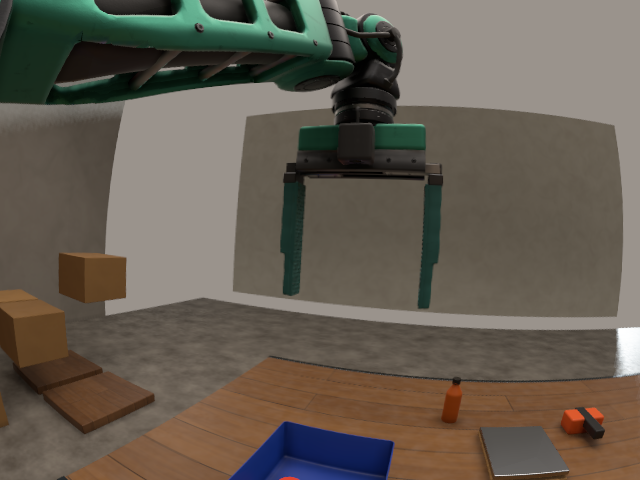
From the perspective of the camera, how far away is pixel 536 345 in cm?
397.2

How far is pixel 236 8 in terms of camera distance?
155mm

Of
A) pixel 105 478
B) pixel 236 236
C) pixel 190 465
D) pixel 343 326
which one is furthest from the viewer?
pixel 236 236

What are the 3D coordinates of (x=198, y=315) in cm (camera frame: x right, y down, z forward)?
(-213.9, 132.9, 526.5)

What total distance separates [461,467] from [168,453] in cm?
77.2

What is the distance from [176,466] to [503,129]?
800.0 cm

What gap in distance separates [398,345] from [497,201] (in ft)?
13.86

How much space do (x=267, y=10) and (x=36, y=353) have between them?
8.397 ft

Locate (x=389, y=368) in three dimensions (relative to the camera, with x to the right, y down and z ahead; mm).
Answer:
(795, 1470, 3410)

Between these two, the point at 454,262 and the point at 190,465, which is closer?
the point at 190,465

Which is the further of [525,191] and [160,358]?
[525,191]

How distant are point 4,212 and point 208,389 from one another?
3359 mm

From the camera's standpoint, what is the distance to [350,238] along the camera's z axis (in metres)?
7.34

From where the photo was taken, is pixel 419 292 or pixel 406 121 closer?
pixel 419 292

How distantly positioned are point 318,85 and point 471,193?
282.23 inches

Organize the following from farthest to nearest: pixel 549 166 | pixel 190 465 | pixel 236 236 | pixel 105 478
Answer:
pixel 236 236 → pixel 549 166 → pixel 190 465 → pixel 105 478

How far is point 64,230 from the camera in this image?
354.1 cm

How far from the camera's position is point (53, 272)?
3.37m

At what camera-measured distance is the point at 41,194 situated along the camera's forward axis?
3123 mm

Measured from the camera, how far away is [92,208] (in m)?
4.01

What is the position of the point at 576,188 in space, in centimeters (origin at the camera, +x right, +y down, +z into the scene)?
(599.3, -120.3, 574.9)

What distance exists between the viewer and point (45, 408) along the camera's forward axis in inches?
61.03

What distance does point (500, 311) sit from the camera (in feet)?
20.54
